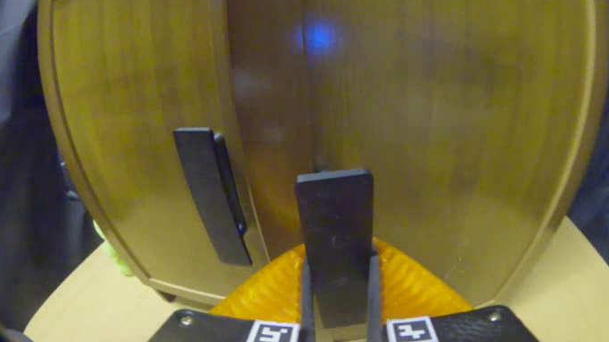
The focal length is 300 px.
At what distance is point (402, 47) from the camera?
15.5 centimetres

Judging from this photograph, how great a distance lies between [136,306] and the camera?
44.3 cm

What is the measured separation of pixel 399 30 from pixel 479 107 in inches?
3.34

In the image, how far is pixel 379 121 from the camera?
0.188 m

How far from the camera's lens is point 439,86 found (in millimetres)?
167

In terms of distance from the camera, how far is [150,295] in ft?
1.542

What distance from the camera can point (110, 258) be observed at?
488 mm

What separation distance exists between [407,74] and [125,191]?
300 mm

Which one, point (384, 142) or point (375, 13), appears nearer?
point (375, 13)

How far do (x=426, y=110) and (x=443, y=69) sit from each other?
3.5 cm

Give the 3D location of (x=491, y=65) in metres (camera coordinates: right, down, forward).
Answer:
(0.126, -0.076, 0.151)

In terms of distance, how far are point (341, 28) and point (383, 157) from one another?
0.108 meters

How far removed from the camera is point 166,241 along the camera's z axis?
311mm

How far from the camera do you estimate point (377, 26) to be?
150mm

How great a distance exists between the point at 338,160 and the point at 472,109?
0.106m

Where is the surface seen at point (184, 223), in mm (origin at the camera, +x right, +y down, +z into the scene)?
(-124, 65, 278)

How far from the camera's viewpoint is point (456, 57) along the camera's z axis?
153 millimetres

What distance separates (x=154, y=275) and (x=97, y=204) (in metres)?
0.158

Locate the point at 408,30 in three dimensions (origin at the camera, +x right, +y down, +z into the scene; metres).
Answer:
(0.063, -0.097, 0.148)
